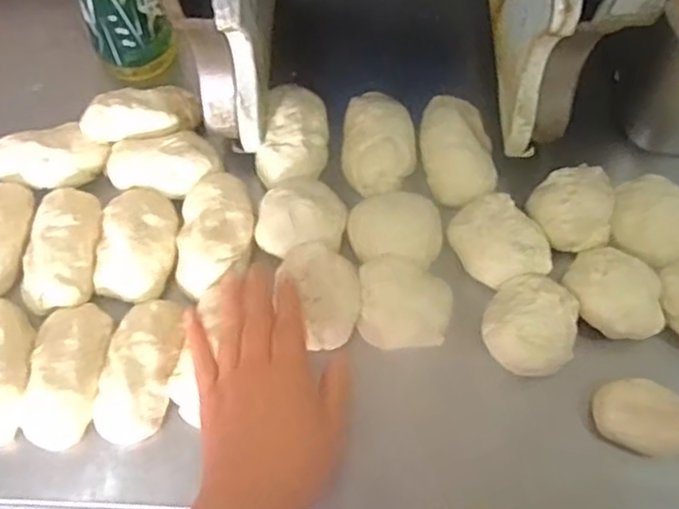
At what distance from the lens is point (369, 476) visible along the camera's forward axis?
1.599ft

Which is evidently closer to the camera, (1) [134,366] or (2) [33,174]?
(1) [134,366]

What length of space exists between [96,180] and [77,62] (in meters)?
0.147

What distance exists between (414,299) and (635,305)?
0.159 m

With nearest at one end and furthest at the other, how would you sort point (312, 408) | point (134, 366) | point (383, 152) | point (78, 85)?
1. point (312, 408)
2. point (134, 366)
3. point (383, 152)
4. point (78, 85)

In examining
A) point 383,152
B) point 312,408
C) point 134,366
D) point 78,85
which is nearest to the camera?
point 312,408

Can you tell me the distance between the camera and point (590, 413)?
47.8 centimetres

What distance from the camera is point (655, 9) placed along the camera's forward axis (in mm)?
412

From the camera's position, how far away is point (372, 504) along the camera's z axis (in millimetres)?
480

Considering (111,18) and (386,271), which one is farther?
(111,18)

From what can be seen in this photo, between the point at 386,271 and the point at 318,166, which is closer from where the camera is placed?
the point at 386,271

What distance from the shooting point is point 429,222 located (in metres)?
0.523

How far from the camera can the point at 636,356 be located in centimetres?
49.4

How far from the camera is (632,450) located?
18.20 inches

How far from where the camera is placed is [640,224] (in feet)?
1.763

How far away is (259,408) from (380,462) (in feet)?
0.415

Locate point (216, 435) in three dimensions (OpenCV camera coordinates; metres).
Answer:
(-0.071, 0.105, 0.408)

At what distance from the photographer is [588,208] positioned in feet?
1.695

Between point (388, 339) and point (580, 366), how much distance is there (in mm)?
136

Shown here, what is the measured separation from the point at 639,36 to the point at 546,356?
0.289 m

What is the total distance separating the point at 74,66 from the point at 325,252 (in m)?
0.327

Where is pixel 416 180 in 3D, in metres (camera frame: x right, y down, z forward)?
(0.064, -0.061, 0.571)

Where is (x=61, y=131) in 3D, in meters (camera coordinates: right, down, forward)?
(-0.226, -0.100, 0.560)
